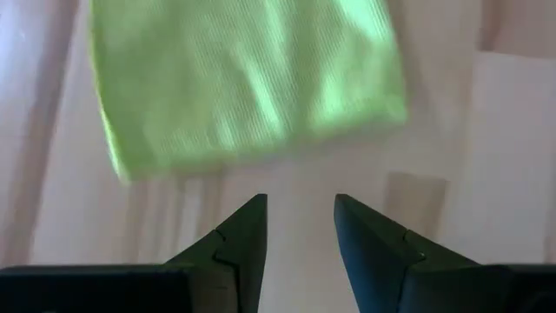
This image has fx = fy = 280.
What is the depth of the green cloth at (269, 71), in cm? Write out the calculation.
True size ≈ 16.0 cm
Edges: (97, 90), (399, 58)
Apparent size = √((399 - 97)² + (90 - 58)²) = 304 px
Depth = focal length × true size / apparent size = 280 × 16.0 / 304 = 14.7 cm
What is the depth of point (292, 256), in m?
0.141
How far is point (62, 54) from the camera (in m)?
0.150
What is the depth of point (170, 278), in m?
0.034
